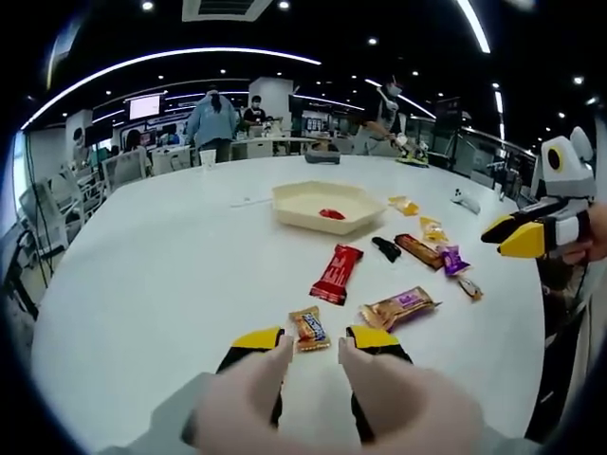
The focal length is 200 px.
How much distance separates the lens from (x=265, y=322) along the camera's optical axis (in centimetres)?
16.5

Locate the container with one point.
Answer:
[325, 206]

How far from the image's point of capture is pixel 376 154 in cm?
152.7

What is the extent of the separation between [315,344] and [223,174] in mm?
646

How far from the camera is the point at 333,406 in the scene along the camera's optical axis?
10.1cm

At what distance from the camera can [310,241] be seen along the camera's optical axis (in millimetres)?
291

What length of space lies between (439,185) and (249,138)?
2.81 metres

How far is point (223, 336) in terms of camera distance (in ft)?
0.48

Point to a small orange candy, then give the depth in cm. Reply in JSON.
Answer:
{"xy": [309, 328], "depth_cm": 15.6}

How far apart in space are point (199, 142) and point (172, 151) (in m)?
0.65

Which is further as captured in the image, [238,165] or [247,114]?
[247,114]

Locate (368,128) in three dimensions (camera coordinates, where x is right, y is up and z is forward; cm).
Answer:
(47.0, 86.7, 143.6)

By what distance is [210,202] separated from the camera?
0.41 meters

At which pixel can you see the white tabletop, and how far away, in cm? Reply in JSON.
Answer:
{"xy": [171, 275], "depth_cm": 20.1}

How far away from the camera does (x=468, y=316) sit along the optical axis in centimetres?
16.5

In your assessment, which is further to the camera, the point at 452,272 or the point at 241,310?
the point at 452,272

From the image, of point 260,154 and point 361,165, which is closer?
point 361,165

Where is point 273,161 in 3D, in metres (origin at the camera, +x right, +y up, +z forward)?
(-0.174, 0.337, 0.879)

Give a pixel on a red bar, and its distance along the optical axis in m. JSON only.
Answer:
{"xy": [337, 273], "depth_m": 0.211}

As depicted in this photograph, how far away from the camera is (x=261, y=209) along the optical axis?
38.1 centimetres

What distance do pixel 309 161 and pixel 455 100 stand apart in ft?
5.53
